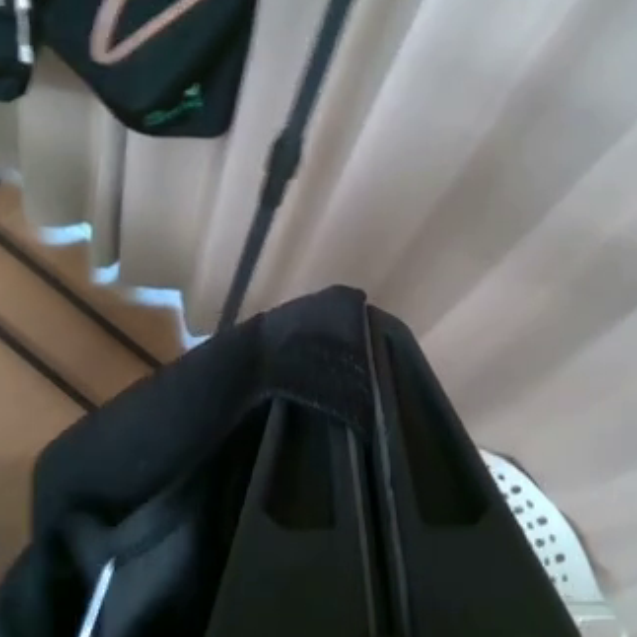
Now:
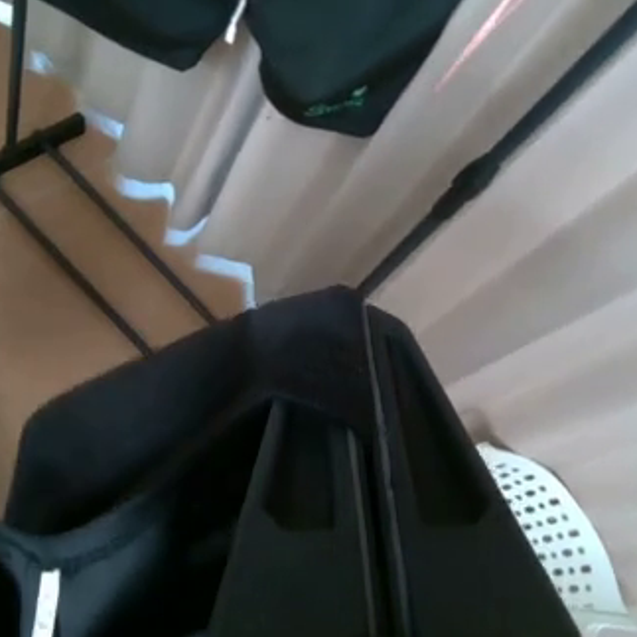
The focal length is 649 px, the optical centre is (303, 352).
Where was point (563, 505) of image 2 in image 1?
[525, 492]
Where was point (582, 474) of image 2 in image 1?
[538, 457]
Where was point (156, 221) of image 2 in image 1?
[81, 263]
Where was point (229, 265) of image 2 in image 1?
[158, 294]
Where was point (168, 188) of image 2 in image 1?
[86, 227]
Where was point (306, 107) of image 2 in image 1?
[142, 116]
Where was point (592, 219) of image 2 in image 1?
[466, 182]
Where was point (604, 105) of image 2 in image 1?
[430, 55]
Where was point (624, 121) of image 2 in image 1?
[460, 69]
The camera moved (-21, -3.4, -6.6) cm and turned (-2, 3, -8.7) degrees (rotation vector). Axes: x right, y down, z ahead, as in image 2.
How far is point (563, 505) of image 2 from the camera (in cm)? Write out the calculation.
In image 1: (525, 492)
Lens distortion: small
Without the rotation = (525, 492) rotated by (2, -3, 8.7) degrees = (465, 495)
Parallax in x = 465 − 563 = -98 px
Pixels from centre = 465 − 303 = 162 px
Depth = (focal length × move right − pixels from centre × move ahead) / parallax = (649 × (-21) − 162 × (-6.6)) / (-98) = (-13629 − (-1069.2)) / (-98) = -12559.8 / (-98) = 128.2 cm
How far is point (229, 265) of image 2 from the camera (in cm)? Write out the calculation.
In image 1: (158, 294)
Lens distortion: small
Without the rotation = (158, 294) rotated by (2, -3, 8.7) degrees = (134, 246)
Parallax in x = 134 − 229 = -95 px
Pixels from centre = 134 − 303 = -169 px
Depth = (focal length × move right − pixels from centre × move ahead) / parallax = (649 × (-21) − (-169) × (-6.6)) / (-95) = (-13629 − 1115.4) / (-95) = -14744.4 / (-95) = 155.2 cm
